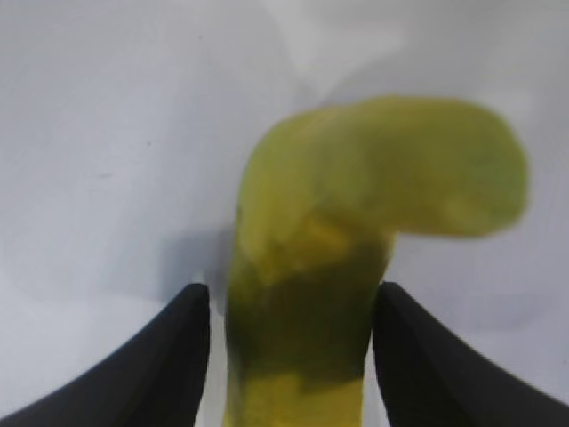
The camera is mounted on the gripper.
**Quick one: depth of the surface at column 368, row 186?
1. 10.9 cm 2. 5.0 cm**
1

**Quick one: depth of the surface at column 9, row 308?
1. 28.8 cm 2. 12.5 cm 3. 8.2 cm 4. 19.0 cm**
2

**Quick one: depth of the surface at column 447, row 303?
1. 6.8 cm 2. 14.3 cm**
2

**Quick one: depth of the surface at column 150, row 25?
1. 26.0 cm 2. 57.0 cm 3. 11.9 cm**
3

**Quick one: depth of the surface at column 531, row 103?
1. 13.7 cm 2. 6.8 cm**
1

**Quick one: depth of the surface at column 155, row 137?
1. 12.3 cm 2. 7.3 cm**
1

